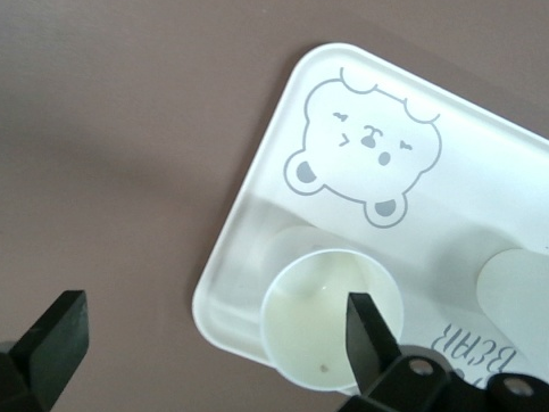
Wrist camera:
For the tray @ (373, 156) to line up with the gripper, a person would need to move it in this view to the left.
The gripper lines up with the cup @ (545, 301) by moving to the right.
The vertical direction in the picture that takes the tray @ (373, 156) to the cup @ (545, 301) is down.
